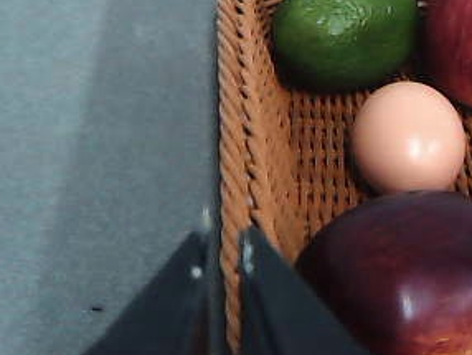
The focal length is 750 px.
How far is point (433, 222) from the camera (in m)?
0.206
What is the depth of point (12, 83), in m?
0.364
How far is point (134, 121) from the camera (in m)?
0.349
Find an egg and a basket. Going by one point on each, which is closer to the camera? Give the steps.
Egg: at (410, 139), depth ~ 28.4 cm
Basket: at (251, 123), depth ~ 24.5 cm
Compare the depths: 24.5 < 28.4
Closer: basket
